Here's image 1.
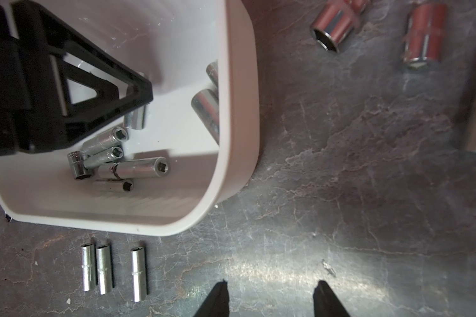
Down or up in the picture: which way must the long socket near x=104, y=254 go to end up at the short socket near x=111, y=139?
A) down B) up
B
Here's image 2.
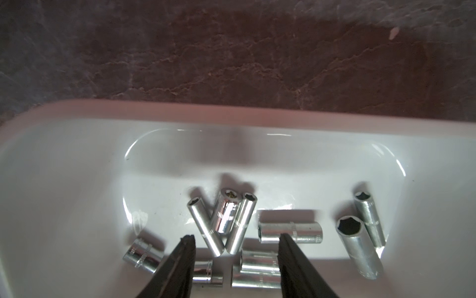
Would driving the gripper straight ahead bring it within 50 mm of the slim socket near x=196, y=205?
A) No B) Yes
B
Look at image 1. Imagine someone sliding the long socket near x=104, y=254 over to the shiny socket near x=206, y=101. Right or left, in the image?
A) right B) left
A
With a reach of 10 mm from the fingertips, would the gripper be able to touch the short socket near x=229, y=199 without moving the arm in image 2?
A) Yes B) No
B
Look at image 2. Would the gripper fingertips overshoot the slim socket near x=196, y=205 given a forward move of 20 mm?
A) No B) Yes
A
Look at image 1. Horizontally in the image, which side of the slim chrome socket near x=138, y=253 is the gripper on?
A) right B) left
A
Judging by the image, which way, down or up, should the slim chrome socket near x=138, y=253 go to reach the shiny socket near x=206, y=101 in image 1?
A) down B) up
B
